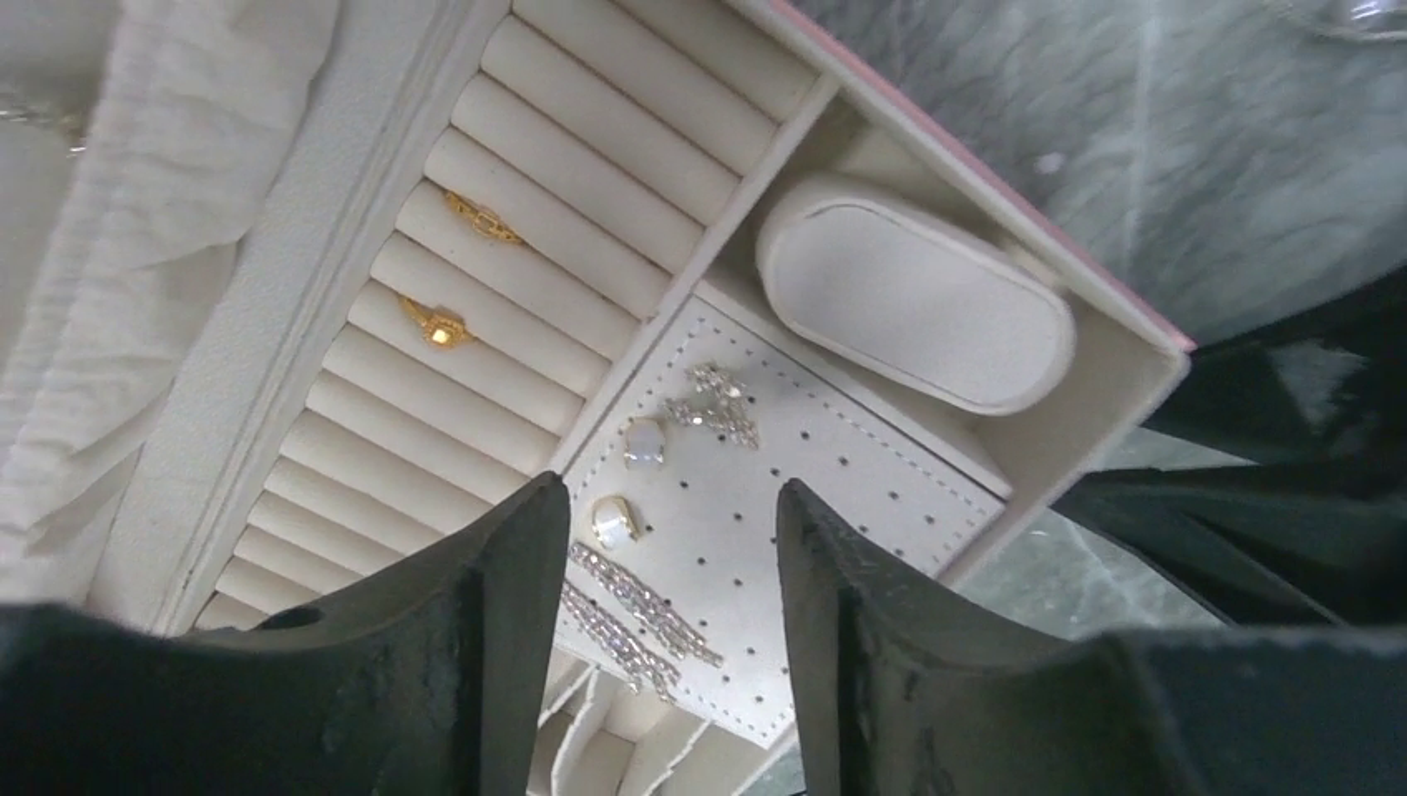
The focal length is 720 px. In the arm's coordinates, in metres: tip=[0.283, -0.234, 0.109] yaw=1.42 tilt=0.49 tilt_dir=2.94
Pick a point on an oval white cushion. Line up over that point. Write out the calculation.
Oval white cushion: at (891, 289)
Going straight down, the gripper lands at: (674, 428)
Error right in the image: about 0.046 m
Error up in the image: about 0.037 m
Image right, in the arm's axes = (cos(yaw), sin(yaw)) = (cos(1.42), sin(1.42)) = (0.150, 0.989)
Image up, in the arm's axes = (-sin(yaw), cos(yaw)) = (-0.989, 0.150)
Move = error right * image right + error up * image up = 0.046 * (0.150, 0.989) + 0.037 * (-0.989, 0.150) = (-0.030, 0.051) m
New position = tip + move = (0.283, -0.234) + (-0.030, 0.051) = (0.253, -0.183) m
Length of the move = sqrt((-0.030)^2 + 0.051^2) = 0.059 m
Lined up to begin with (within 0.02 m)? 0.059 >= 0.02, so no
